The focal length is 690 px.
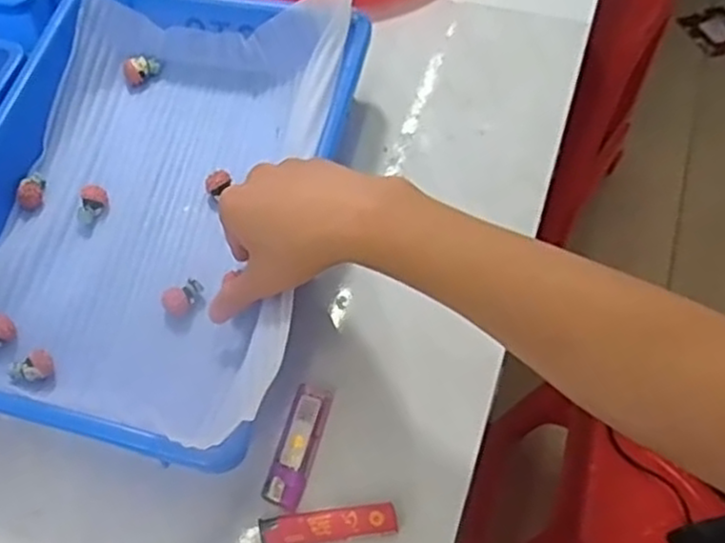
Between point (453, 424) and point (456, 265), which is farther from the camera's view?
point (453, 424)

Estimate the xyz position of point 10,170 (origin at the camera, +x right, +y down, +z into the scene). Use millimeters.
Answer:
(-263, -77, 489)

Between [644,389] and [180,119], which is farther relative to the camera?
[180,119]

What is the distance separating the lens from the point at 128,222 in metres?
0.50

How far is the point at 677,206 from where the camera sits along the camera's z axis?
61.52 inches

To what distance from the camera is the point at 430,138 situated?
22.46 inches

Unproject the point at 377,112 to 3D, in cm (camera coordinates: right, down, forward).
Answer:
(0.6, -12.3, 58.2)

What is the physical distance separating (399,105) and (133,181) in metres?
0.22

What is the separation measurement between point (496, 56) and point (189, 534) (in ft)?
1.49

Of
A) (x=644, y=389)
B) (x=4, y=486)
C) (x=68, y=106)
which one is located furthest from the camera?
(x=68, y=106)

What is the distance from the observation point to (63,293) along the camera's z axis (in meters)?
0.47

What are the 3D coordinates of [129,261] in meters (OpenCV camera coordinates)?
(-0.170, -0.007, 0.484)

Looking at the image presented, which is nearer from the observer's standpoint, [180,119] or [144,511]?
[144,511]

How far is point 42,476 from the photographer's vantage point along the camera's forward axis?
1.303ft

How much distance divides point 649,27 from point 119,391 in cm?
108.8

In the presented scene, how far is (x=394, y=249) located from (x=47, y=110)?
1.084 ft

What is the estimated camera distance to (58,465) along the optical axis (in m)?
0.40

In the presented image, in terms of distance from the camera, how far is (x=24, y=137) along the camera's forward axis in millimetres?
501

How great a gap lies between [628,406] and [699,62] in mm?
1584

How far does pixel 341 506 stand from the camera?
40.3 cm

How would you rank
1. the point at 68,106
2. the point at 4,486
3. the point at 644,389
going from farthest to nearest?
1. the point at 68,106
2. the point at 4,486
3. the point at 644,389

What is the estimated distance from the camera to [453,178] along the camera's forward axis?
0.55 m
